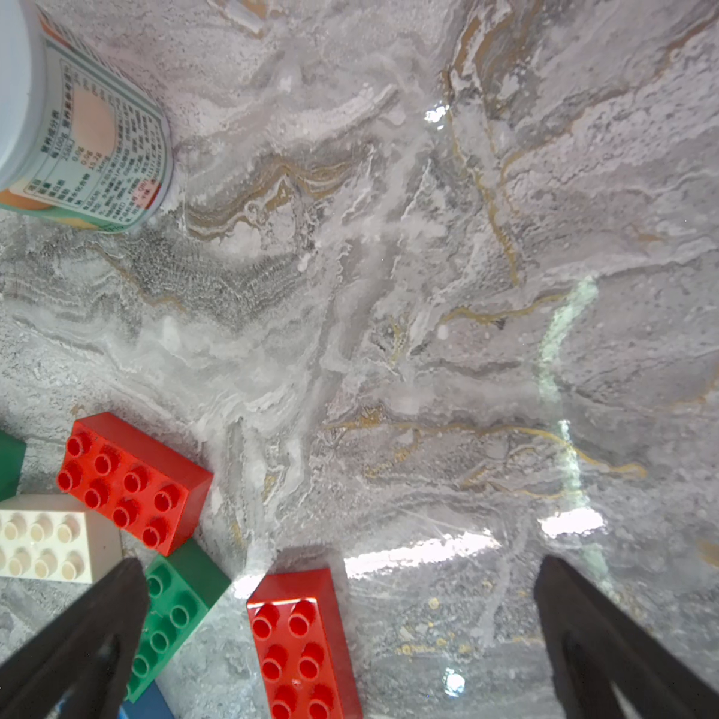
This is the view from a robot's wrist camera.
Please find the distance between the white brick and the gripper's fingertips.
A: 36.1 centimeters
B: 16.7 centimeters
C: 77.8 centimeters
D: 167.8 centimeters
B
